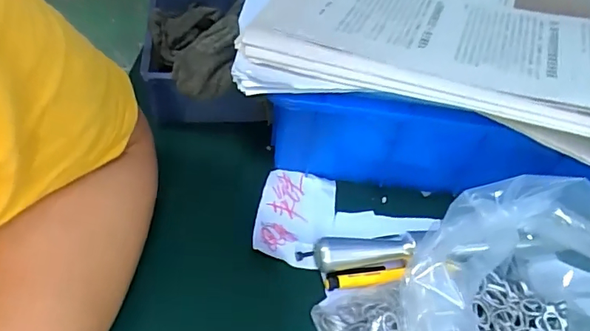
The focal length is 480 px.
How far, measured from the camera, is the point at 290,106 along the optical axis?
0.961 ft

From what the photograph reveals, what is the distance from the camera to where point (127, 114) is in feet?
0.86

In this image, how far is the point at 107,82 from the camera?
25.7 cm

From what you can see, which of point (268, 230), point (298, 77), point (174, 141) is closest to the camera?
point (298, 77)

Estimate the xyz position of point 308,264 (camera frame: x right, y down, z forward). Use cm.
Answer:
(0.9, 6.5, 31.5)

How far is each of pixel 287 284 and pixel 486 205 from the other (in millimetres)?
128

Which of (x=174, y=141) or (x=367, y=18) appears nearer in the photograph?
(x=367, y=18)

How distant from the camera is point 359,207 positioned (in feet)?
1.14

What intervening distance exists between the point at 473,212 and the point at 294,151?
0.428ft

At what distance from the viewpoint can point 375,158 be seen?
0.35 m

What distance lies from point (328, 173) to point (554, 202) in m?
0.15

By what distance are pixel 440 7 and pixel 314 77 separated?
114 mm

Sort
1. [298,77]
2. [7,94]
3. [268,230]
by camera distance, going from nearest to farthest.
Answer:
[7,94] < [298,77] < [268,230]

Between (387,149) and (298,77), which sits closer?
(298,77)

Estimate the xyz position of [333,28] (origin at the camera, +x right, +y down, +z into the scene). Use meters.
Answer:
(0.024, -0.087, 0.304)

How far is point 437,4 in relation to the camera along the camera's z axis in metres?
0.34

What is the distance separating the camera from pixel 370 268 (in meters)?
0.31

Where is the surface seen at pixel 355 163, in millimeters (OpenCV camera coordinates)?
(44, -1, 354)

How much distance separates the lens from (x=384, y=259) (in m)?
0.31

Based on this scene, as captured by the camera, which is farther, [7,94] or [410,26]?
[410,26]

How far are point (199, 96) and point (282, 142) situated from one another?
2.51 inches

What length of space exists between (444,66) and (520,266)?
5.81 inches

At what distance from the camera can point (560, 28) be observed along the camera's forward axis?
0.31 meters
